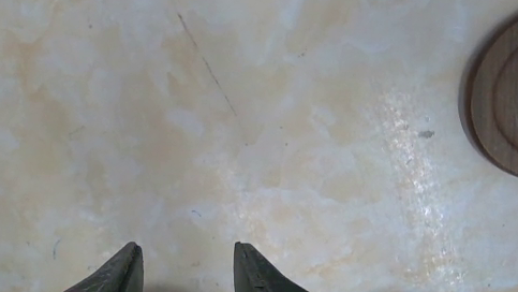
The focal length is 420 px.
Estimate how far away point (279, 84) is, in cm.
23.8
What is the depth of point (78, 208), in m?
0.29
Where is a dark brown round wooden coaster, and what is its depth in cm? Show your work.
Position in the image: (503, 105)
Endpoints: (504, 28), (504, 170)
Size in pixels = 170 - 28 = 142 px
Physical size ≈ 7.0 cm
Distance = focal length · physical size / size in pixels = 420 · 7.0 / 142 = 20.7 cm
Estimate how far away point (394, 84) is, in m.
0.22
